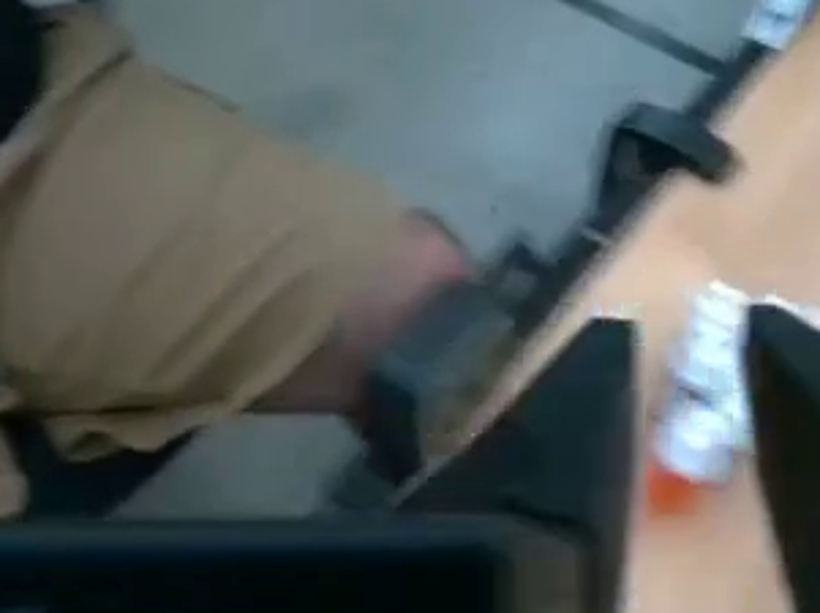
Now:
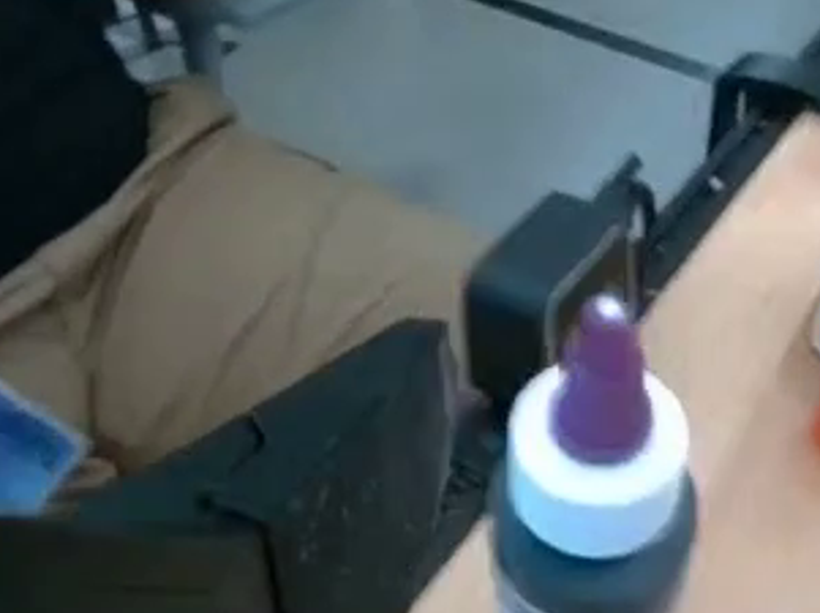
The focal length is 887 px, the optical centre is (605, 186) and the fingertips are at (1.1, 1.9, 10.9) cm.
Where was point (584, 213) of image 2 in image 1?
[466, 300]
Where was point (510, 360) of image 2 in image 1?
[393, 426]
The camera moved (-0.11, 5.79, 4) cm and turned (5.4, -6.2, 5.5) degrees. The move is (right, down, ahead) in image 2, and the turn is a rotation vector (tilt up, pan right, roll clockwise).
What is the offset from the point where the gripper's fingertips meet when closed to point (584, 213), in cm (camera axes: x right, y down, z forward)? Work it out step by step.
Match in image 1: (466, 300)
Lens distortion: small
Without the rotation = (466, 300) rotated by (-5.4, 6.2, -5.5) degrees = (577, 393)
Parallax in y = 393 - 213 = 180 px
Pixels from centre = 393 - 186 = 207 px
Depth = (focal length * move down - pixels from centre * move ahead) / parallax = (887 * 5.79 - 207 * 4) / 180 = (5135.73 - 828) / 180 = 4307.73 / 180 = 23.9 cm
Right of the camera = (x - centre x) * depth / focal length = (584 - 605) * 23.9 / 887 = -0.6 cm
Down from the camera = (y - centre y) * depth / focal length = (213 - 186) * 23.9 / 887 = 0.7 cm
Offset = (right, down, depth) - fingertips = (-0.6, 0.7, 23.9) - (1.1, 1.9, 10.9) = (-1.7, -1.2, 13.0) cm
Between the fingers? no
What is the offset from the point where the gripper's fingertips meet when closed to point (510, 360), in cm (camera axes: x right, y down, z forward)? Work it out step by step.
Match in image 1: (393, 426)
Lens distortion: small
Without the rotation = (393, 426) rotated by (-5.4, 6.2, -5.5) degrees = (515, 528)
Parallax in y = 528 - 360 = 168 px
Pixels from centre = 528 - 186 = 342 px
Depth = (focal length * move down - pixels from centre * move ahead) / parallax = (887 * 5.79 - 342 * 4) / 168 = (5135.73 - 1368) / 168 = 3767.73 / 168 = 22.4 cm
Right of the camera = (x - centre x) * depth / focal length = (510 - 605) * 22.4 / 887 = -2.4 cm
Down from the camera = (y - centre y) * depth / focal length = (360 - 186) * 22.4 / 887 = 4.4 cm
Offset = (right, down, depth) - fingertips = (-2.4, 4.4, 22.4) - (1.1, 1.9, 10.9) = (-3.5, 2.5, 11.5) cm
Between the fingers? no
